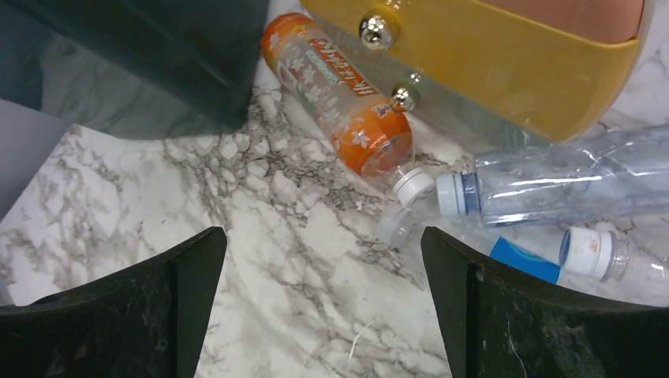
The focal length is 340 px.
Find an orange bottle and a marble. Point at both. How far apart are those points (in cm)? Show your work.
Orange bottle: at (365, 126), depth ≈ 26.0 cm
Marble: at (323, 310), depth ≈ 30.4 cm
Gap across the image ≈ 15.9 cm
Depth gap = 30.4 - 26.0 = 4.4 cm
Straight-line distance = sqrt(gap across the image^2 + depth gap^2) = sqrt(15.9^2 + 4.4^2) = 16.5 cm
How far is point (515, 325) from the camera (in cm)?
7.3
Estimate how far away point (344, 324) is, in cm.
29.4
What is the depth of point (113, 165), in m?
0.46
